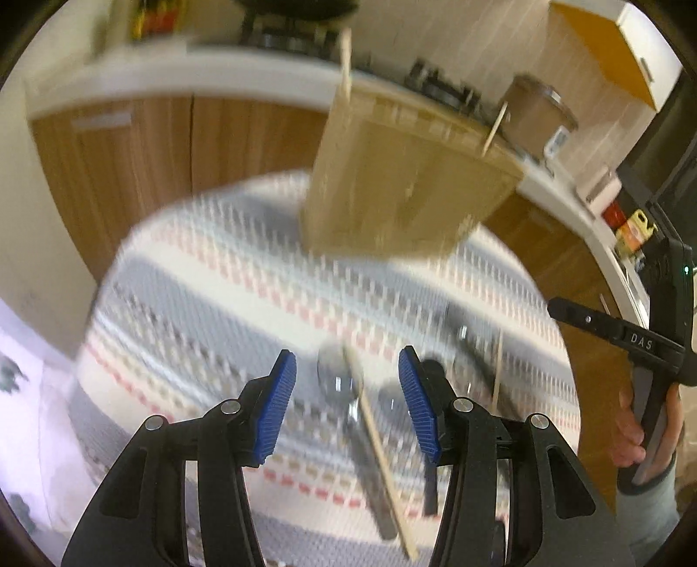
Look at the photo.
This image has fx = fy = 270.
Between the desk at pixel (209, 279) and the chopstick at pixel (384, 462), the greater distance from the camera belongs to the desk.
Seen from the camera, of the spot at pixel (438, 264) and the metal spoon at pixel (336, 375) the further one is the spot at pixel (438, 264).
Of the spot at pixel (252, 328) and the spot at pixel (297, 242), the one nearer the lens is the spot at pixel (252, 328).
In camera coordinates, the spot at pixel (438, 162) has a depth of 6.8 inches.
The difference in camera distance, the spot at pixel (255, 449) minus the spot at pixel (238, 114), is -9.5 inches.
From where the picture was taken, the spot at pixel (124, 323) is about 5.9 inches away.
